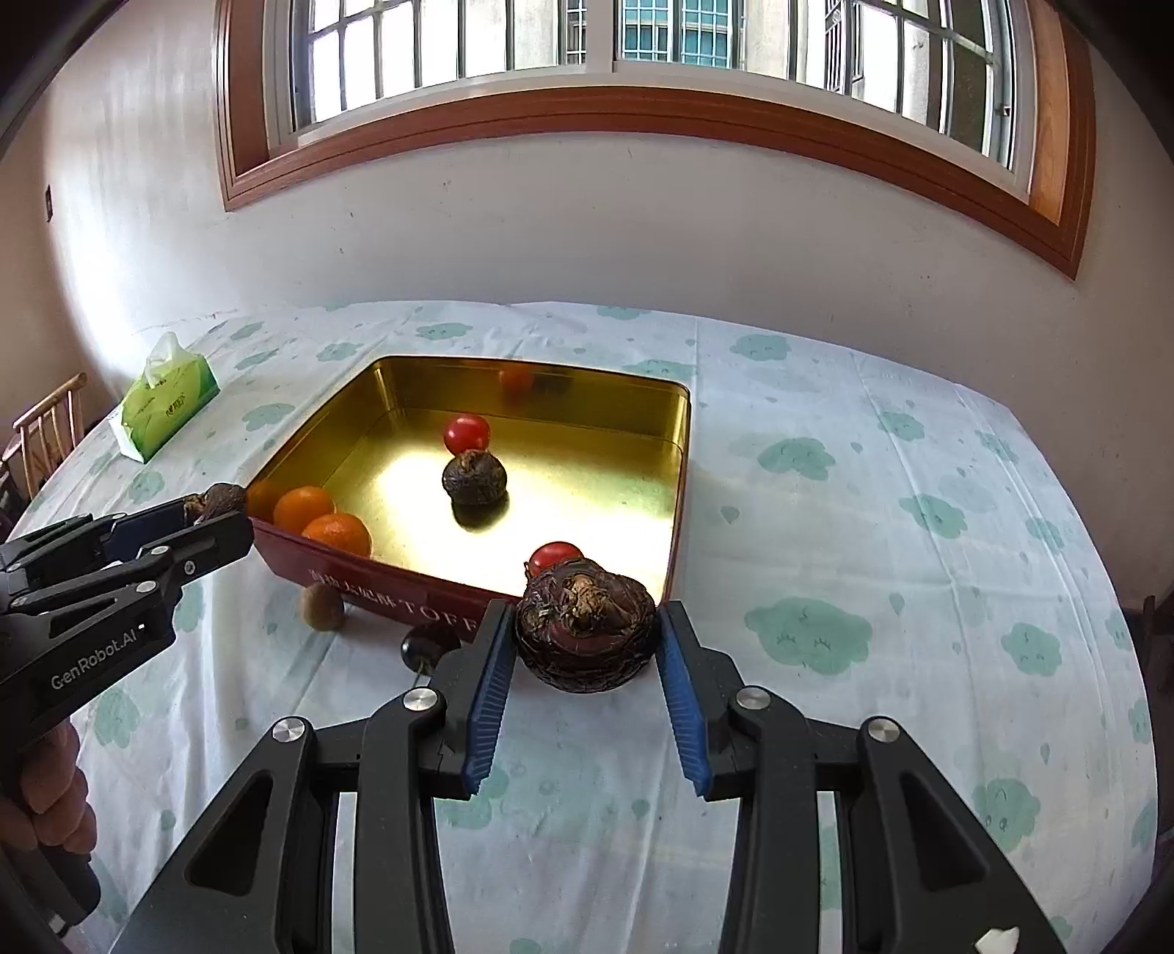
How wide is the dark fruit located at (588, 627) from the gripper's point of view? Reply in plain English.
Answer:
The dark fruit located at (588, 627) measures 3.6 centimeters across.
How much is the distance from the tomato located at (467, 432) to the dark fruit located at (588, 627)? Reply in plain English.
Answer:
A string stretched from the tomato located at (467, 432) to the dark fruit located at (588, 627) would measure 20.8 centimeters.
